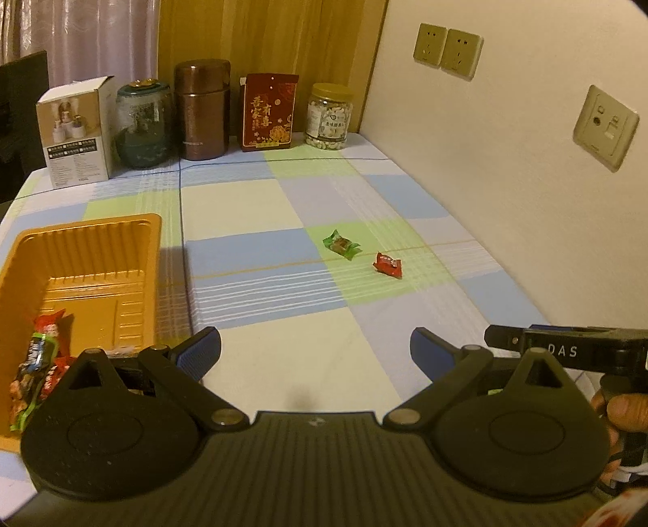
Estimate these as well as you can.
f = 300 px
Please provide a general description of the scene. A table with a checked covering in pastel colours stands against a pale wall, with several containers and boxes arranged along its far edge. Small wrapped items lie on the table, and others rest in a tray at the left. Dark gripper parts occupy the foreground, and part of a person's hand is visible at the right.
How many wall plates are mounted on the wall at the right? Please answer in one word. Three
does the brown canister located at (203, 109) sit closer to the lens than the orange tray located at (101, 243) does No
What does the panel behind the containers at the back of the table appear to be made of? The panel appears to be made of wood.
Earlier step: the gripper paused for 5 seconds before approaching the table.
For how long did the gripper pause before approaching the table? 5 seconds
